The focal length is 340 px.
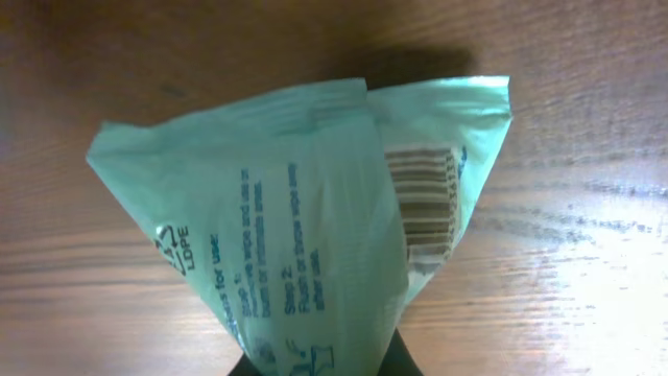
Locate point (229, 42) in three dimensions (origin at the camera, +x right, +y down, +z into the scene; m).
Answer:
(-0.031, -0.044, 0.103)

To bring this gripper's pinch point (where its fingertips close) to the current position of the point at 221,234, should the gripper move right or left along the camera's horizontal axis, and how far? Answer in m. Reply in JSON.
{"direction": "left", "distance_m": 0.022}

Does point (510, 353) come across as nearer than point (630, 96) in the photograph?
No

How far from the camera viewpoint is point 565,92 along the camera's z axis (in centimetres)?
8.4

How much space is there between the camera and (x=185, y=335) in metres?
0.164

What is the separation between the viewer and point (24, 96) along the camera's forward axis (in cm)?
13.5

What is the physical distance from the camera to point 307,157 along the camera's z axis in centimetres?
7.3

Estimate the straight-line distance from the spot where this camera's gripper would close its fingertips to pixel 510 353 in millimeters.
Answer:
70

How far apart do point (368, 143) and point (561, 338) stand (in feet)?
0.312

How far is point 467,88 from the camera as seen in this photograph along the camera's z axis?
8.0 centimetres

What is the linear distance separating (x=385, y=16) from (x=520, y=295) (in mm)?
93

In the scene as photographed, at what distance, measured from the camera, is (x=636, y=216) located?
0.294 ft

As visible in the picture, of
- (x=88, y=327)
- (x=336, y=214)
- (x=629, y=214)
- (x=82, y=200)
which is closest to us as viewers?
(x=336, y=214)

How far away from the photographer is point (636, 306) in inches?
3.87

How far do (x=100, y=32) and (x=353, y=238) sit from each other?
114mm

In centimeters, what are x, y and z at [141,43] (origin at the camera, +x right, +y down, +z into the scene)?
(-6.3, -4.8, 11.1)

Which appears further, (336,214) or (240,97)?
(240,97)

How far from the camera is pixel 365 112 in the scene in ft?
0.258

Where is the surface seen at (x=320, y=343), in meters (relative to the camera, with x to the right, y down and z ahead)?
(-0.002, 0.030, 0.065)

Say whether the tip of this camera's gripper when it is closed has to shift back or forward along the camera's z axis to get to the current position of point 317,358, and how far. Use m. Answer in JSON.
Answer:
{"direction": "back", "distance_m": 0.030}

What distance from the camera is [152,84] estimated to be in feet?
0.380

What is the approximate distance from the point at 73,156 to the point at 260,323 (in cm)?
12.5

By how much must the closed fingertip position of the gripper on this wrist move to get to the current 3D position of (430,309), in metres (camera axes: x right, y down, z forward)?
(0.035, 0.008, 0.024)

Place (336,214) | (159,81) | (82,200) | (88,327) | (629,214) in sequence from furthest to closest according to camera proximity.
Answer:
(88,327) → (82,200) → (159,81) → (629,214) → (336,214)

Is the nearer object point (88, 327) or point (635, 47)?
point (635, 47)

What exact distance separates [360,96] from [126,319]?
17.1 cm

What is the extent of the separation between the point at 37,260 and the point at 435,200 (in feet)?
0.680
